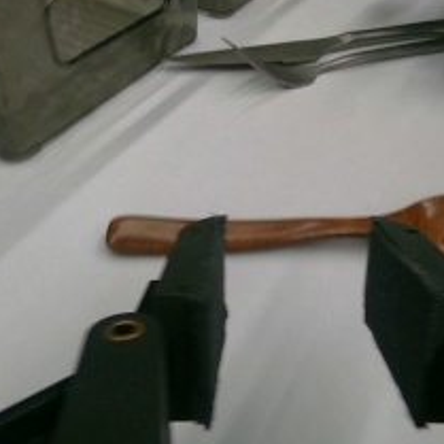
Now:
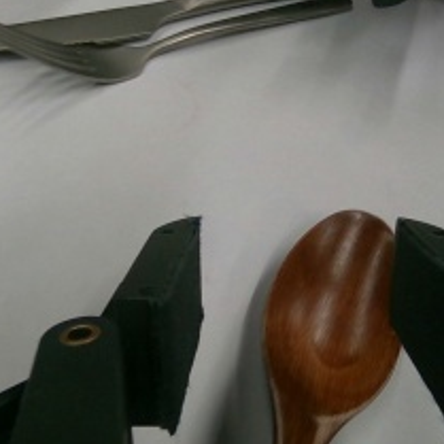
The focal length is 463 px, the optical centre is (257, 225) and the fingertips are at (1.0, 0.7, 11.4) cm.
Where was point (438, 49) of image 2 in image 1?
out of view
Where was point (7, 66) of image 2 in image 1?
[226, 74]
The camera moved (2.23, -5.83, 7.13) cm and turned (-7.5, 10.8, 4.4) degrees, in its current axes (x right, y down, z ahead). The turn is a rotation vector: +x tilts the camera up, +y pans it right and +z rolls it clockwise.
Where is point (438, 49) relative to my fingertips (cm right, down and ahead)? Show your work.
In image 1: out of view, so can't triangulate
Depth by eye ≈ 25.4 cm
Right of the camera = (x - centre x) × depth / focal length = (438 - 257) × 25.4 / 463 = 9.9 cm
Down from the camera = (y - centre y) × depth / focal length = (49 - 225) × 25.4 / 463 = -9.7 cm
From the fingertips = (right, down, depth) - fingertips = (9.9, -9.7, 25.4) - (1.0, 0.7, 11.4) = (8.9, -10.4, 14.0) cm
Between the fingers? no
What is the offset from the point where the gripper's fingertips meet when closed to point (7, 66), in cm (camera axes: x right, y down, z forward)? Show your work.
In image 1: (226, 74)
Lens distortion: small
Without the rotation = (226, 74) rotated by (7.5, -10.8, -4.4) degrees = (117, 3)
Parallax in x = 117 - 7 = 110 px
Pixels from centre = 117 - 257 = -140 px
Depth = (focal length × move right - pixels from centre × move ahead) / parallax = (463 × 2.23 - (-140) × 7.13) / 110 = (1032.49 - (-998.2)) / 110 = 2030.69 / 110 = 18.5 cm
Right of the camera = (x - centre x) × depth / focal length = (7 - 257) × 18.5 / 463 = -10.0 cm
Down from the camera = (y - centre y) × depth / focal length = (66 - 225) × 18.5 / 463 = -6.4 cm
From the fingertips = (right, down, depth) - fingertips = (-10.0, -6.4, 18.5) - (1.0, 0.7, 11.4) = (-11.0, -7.1, 7.1) cm
Between the fingers? no
